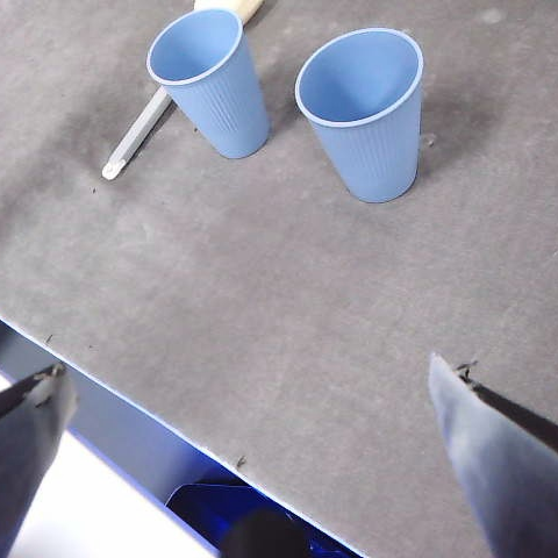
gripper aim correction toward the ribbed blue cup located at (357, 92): Right: 8 cm, up: 6 cm.
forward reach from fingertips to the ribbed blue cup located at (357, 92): 30 cm.
